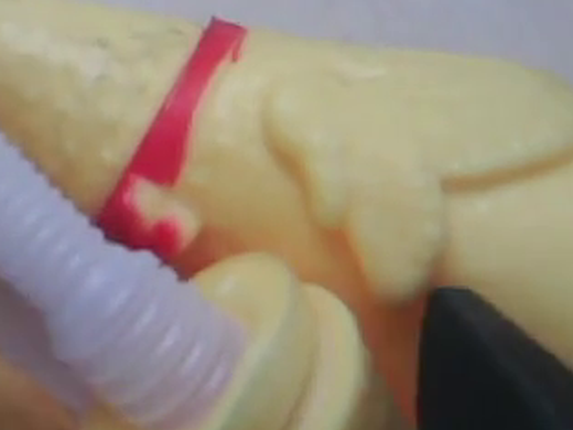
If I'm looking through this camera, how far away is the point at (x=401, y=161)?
12.6 centimetres.
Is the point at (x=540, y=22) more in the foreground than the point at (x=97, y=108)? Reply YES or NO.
NO.
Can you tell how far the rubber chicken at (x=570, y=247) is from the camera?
13.0 centimetres.
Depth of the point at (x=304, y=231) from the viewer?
12.6 centimetres.
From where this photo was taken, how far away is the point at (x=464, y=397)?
10.6 centimetres.
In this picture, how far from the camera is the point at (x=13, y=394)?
13.0 centimetres.
